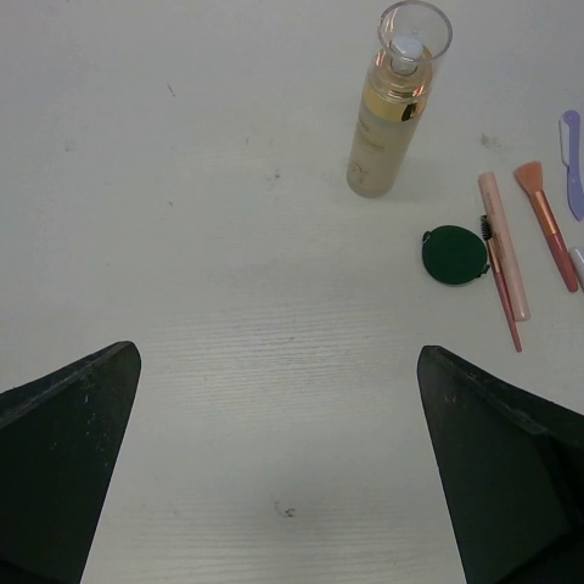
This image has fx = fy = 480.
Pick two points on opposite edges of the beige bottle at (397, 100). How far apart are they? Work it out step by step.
True span: about 3.9 cm
Opposite edges: (364, 87), (422, 110)
Apparent span = sqrt((422 - 364)^2 + (110 - 87)^2) = 62 px
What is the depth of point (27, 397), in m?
0.097
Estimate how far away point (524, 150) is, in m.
0.420
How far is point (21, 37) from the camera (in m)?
0.457
